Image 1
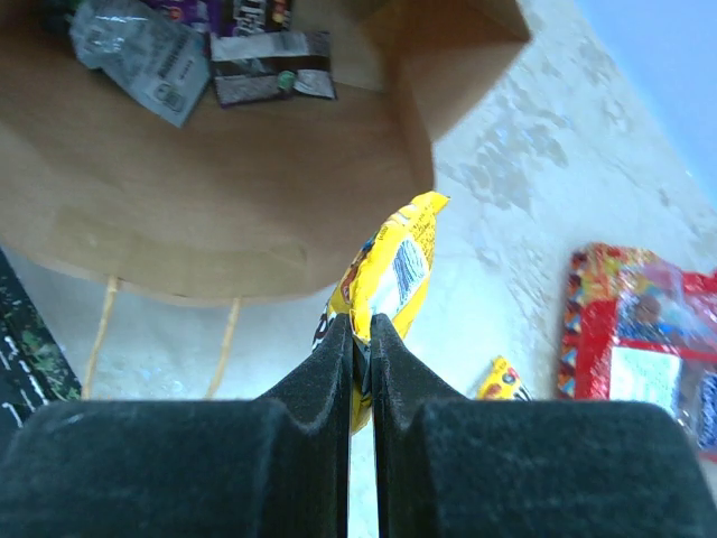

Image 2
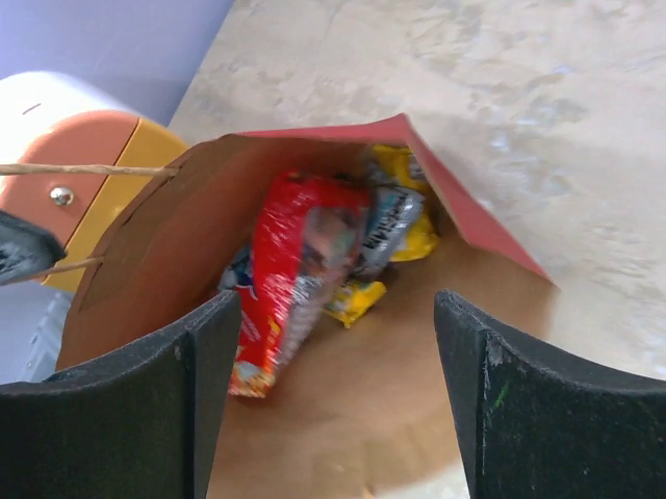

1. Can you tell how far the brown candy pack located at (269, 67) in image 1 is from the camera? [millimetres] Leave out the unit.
380
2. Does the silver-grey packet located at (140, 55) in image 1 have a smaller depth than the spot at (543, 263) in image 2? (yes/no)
Yes.
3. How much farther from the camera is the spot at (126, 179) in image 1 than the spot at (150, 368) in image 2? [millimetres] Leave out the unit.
219
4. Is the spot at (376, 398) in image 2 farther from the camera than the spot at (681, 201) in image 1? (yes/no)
No.
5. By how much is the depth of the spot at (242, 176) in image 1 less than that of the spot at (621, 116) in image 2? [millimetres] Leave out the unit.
62
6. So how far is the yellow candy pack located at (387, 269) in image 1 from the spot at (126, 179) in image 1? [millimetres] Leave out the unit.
228
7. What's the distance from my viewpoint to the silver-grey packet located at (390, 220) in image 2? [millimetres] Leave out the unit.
398
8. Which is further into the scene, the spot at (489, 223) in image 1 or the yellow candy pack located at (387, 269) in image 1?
spot at (489, 223) in image 1
